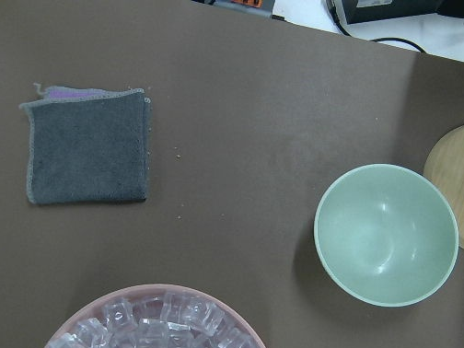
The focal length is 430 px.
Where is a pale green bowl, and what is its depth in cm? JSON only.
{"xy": [387, 230], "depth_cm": 44.2}
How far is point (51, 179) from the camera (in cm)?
44.6
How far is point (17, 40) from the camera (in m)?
0.489
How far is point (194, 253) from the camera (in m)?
0.444
